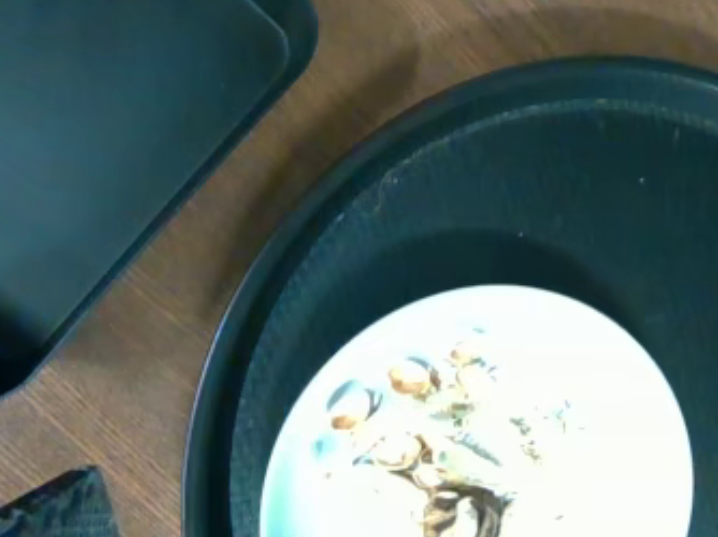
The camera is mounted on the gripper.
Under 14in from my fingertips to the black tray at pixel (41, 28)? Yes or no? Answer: yes
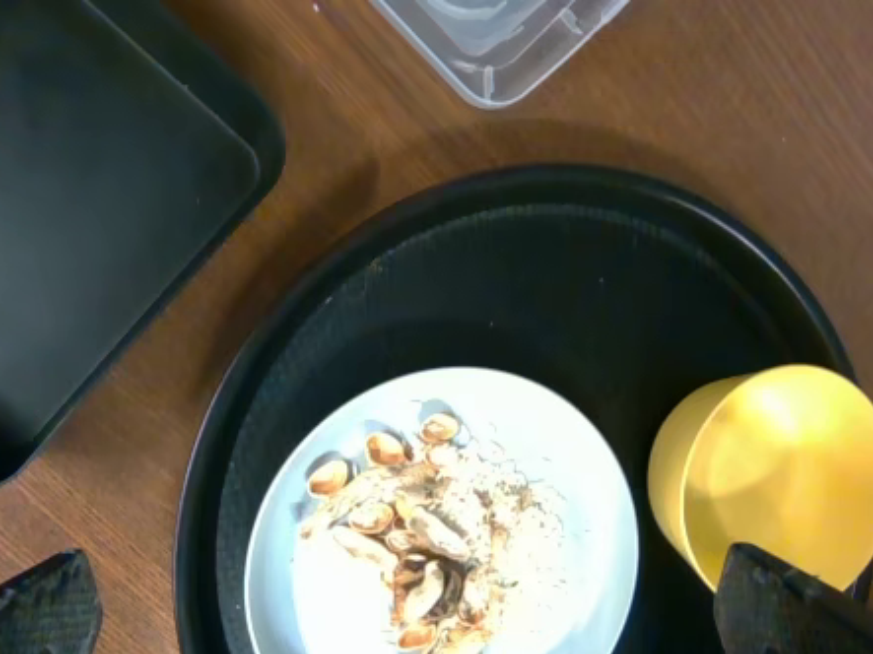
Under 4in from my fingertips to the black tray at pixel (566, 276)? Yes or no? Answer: no
